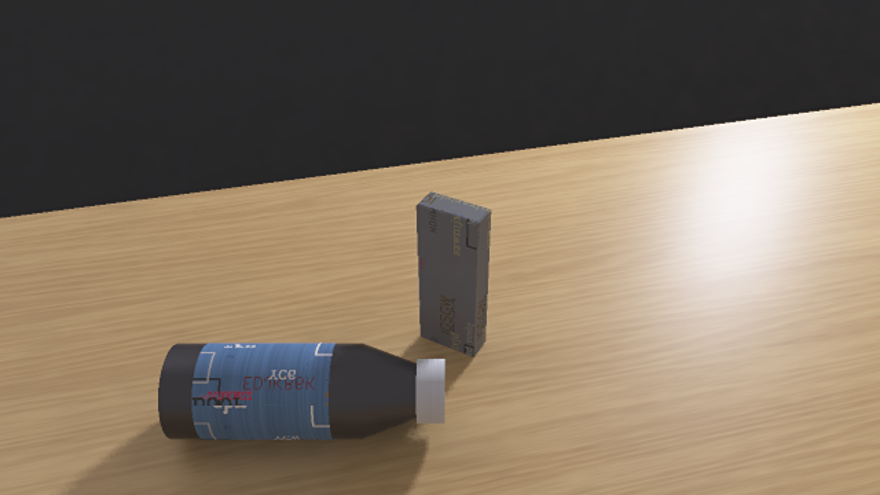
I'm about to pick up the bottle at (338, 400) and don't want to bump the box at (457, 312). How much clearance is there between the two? ~32 mm
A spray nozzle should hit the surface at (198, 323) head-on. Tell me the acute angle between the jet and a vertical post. ~0°
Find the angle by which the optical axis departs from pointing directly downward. ~53°
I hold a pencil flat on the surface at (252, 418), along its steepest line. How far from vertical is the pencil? ~14°
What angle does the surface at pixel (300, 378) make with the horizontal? ~29°
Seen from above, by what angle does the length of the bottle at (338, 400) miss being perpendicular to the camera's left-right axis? ~89°
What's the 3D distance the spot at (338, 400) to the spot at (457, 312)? ~85 mm
